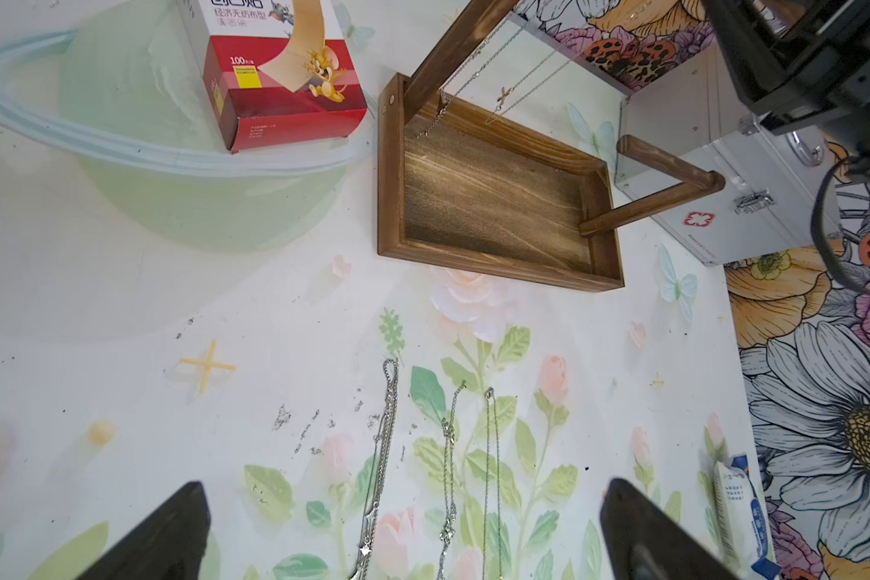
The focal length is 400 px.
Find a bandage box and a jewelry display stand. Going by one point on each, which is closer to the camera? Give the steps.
Bandage box: at (265, 37), depth: about 28.7 cm
Jewelry display stand: at (492, 198), depth: about 43.2 cm
Comparison: 28.7 < 43.2
Closer to the camera: bandage box
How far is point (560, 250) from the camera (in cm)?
47.3
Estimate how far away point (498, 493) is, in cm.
36.0
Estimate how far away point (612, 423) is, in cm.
46.1
